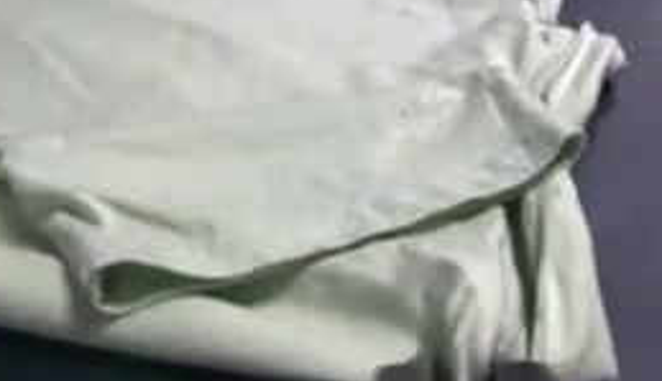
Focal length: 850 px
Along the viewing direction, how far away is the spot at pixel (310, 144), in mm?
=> 311 millimetres
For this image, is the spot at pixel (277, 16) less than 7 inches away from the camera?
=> no
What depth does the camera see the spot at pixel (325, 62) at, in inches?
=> 14.3 inches
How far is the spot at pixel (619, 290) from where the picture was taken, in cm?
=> 27.0 centimetres
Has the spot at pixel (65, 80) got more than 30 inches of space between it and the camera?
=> no
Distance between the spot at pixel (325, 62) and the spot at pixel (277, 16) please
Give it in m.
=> 0.049 metres
